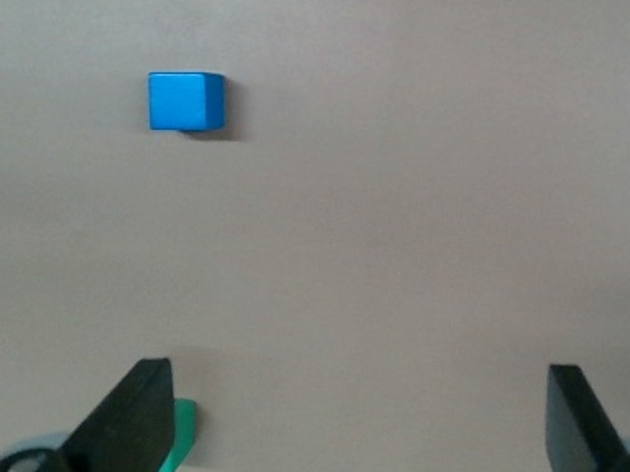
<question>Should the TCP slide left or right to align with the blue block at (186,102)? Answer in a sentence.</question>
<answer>Horizontally, the blue block at (186,102) is offset from the gripper to the left.</answer>
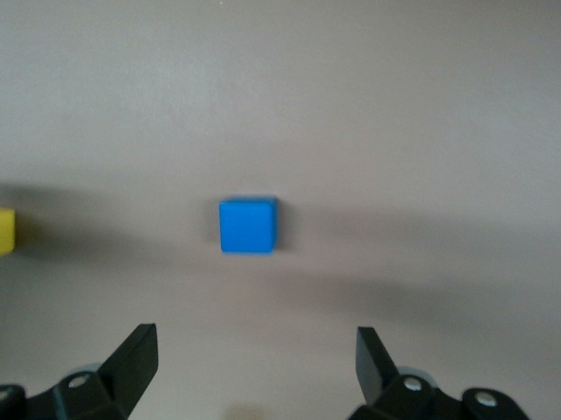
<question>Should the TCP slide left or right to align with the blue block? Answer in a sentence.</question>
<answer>Horizontally, the blue block is offset from the gripper to the left.</answer>
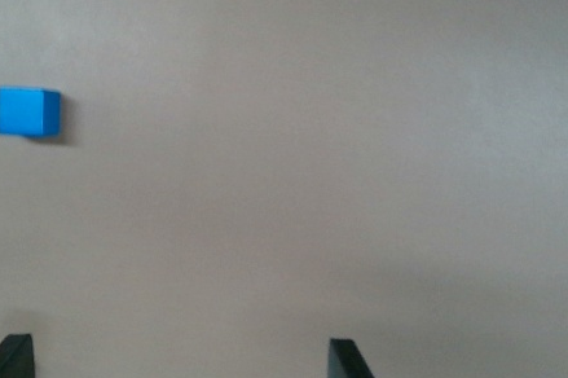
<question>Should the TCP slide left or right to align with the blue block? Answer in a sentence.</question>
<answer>Horizontally, the blue block is offset from the gripper to the left.</answer>
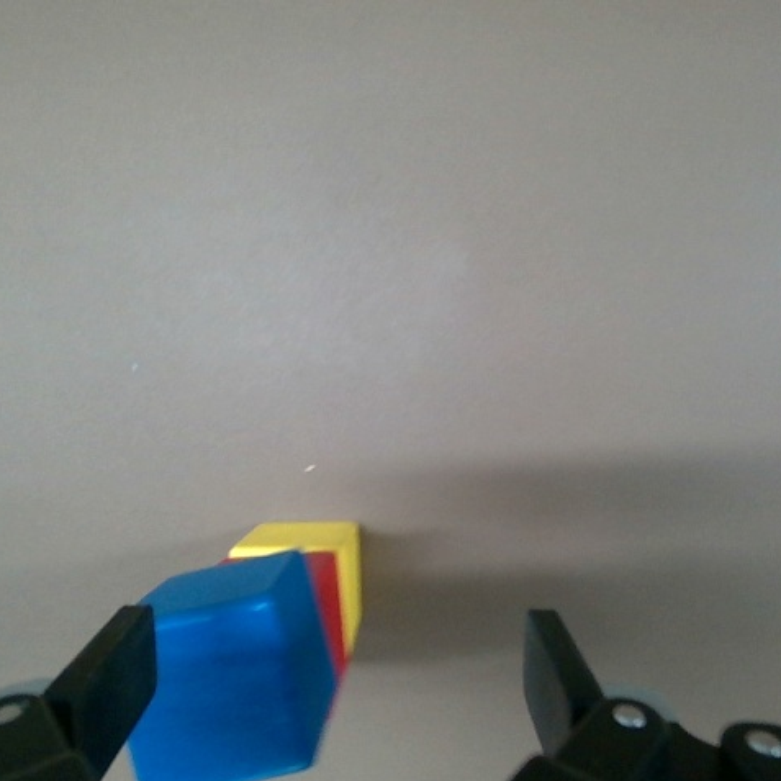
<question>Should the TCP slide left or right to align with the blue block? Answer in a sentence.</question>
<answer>Horizontally, the blue block is offset from the gripper to the left.</answer>
